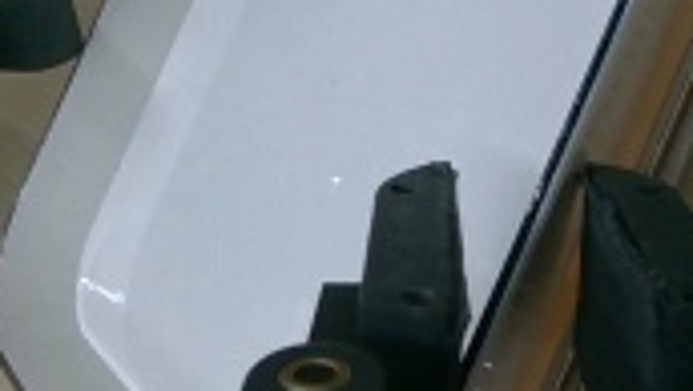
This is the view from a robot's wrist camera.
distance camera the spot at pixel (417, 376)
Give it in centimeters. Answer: 7.4 cm
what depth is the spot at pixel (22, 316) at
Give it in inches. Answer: 8.4 in
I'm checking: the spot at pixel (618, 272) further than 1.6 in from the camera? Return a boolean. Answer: True
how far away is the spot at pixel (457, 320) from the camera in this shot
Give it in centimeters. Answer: 7.5 cm
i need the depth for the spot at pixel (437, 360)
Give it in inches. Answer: 2.9 in
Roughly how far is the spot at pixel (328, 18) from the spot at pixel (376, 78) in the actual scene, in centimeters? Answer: 2.3 cm
